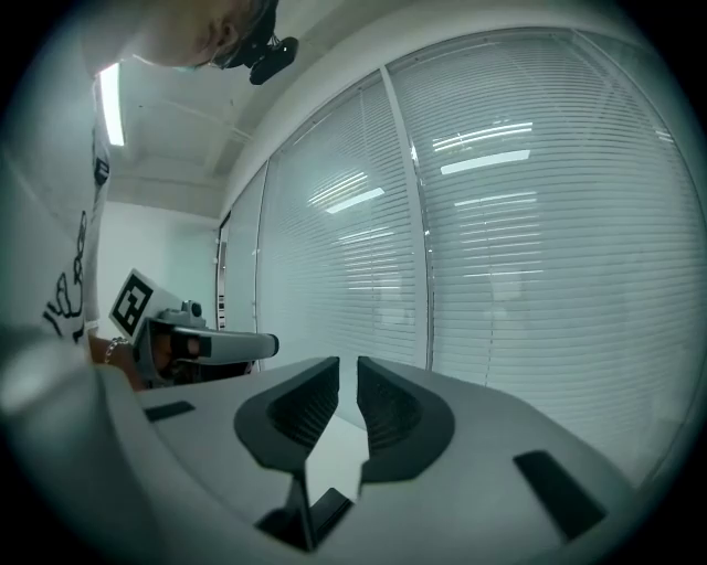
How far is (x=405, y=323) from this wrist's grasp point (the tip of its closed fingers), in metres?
0.41

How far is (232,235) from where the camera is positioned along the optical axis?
5.464 ft

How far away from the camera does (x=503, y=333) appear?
31.3 centimetres

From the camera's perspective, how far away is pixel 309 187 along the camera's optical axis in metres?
0.80

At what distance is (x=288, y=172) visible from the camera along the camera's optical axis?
38.31 inches

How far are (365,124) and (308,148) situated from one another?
43.3 cm

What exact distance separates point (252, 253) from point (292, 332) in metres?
0.79

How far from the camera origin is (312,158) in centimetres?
82.5

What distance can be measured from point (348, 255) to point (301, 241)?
326 millimetres

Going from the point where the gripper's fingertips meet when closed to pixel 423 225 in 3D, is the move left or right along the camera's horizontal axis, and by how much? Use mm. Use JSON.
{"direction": "right", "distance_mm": 195}

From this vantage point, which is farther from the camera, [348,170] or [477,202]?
[348,170]

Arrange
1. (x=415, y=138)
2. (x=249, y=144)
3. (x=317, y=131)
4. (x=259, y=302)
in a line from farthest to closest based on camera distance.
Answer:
(x=249, y=144), (x=259, y=302), (x=317, y=131), (x=415, y=138)

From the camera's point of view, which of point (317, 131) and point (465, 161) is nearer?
point (465, 161)

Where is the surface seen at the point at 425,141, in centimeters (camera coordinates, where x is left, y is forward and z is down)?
(-24.2, 44.4, -46.6)

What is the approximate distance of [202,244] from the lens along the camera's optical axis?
2.11 metres

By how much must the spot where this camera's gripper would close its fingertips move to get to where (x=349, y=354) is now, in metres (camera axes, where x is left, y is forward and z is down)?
(0.010, 0.482, 0.228)

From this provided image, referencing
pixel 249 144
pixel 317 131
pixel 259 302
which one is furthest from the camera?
pixel 249 144

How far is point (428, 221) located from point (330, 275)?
41.1 centimetres

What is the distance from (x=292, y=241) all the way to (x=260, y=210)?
63.4 cm

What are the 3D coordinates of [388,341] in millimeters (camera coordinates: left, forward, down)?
(-107, 503, 197)

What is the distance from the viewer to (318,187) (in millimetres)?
756

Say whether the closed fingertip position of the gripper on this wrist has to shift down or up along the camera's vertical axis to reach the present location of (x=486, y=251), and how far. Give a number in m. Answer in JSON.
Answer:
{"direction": "up", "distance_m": 0.124}

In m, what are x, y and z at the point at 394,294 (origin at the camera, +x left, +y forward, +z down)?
(-0.124, 0.501, 0.045)

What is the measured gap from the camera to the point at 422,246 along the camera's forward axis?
1.377 ft

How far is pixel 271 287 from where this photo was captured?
3.200 feet

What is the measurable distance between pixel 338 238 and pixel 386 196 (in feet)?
0.80

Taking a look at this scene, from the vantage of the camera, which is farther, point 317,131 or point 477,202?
point 317,131
